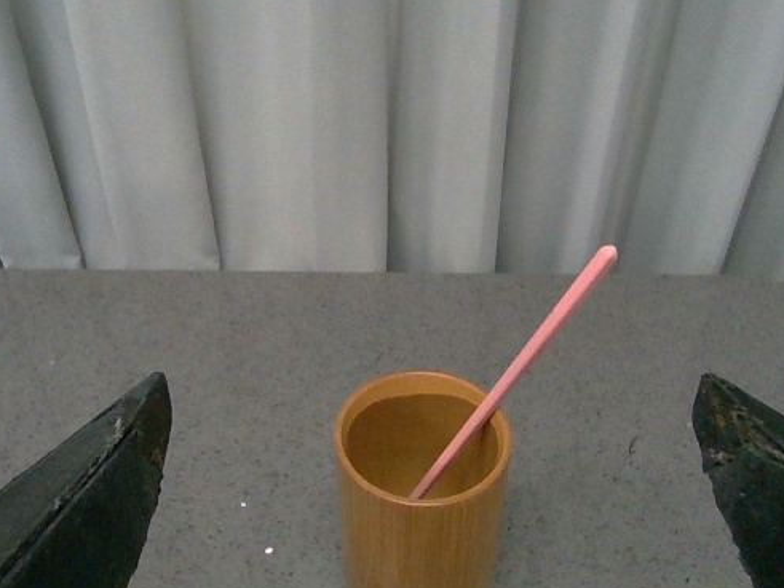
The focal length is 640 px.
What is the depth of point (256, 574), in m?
0.368
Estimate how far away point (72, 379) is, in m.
0.507
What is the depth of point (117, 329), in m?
0.562
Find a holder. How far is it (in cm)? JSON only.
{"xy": [419, 537], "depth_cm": 27.7}
